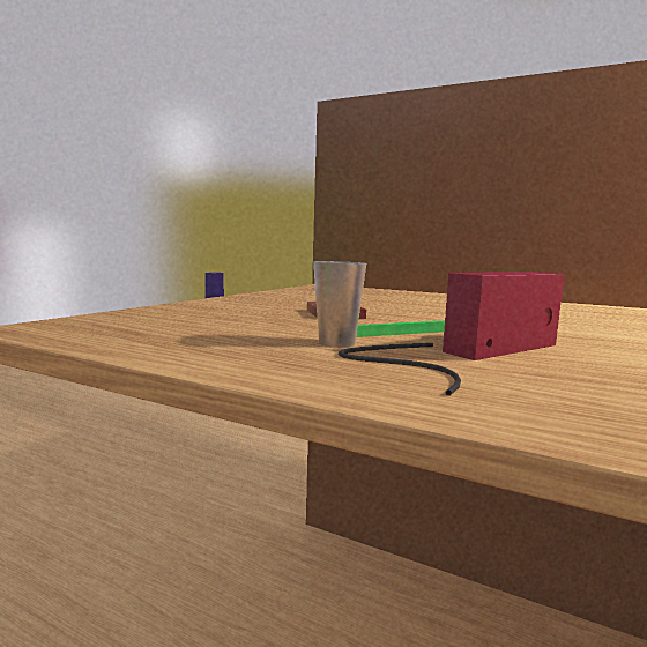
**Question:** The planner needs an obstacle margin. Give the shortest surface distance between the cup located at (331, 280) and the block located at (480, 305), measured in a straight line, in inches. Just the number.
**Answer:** 4.1

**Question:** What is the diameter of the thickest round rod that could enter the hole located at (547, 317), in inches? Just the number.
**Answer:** 1.0

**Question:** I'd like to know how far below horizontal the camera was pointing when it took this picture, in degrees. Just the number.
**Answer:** 10

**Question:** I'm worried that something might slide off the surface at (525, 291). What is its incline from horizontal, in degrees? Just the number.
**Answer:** 90

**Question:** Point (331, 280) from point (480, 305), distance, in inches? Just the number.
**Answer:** 7.2

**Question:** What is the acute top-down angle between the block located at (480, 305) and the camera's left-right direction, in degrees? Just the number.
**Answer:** 35

